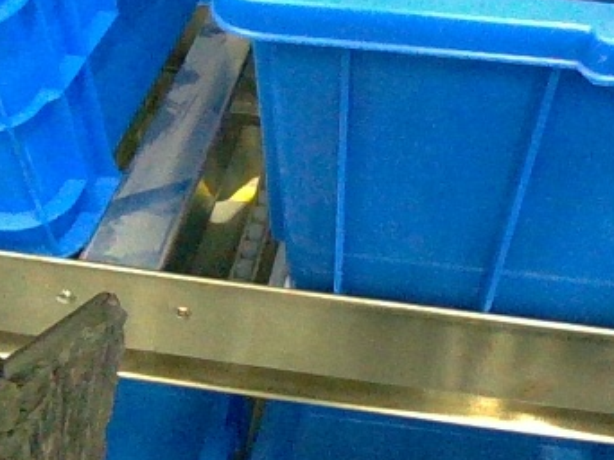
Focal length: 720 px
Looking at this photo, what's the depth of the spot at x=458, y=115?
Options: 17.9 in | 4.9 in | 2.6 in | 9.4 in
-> 9.4 in
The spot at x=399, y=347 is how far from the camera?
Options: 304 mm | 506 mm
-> 304 mm
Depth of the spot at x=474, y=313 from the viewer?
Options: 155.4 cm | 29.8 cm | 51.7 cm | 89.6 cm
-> 29.8 cm
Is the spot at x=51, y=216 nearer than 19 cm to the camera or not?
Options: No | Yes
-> No
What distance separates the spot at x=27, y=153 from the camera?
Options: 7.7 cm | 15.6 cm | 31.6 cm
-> 31.6 cm
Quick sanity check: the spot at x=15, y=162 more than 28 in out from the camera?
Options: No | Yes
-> No
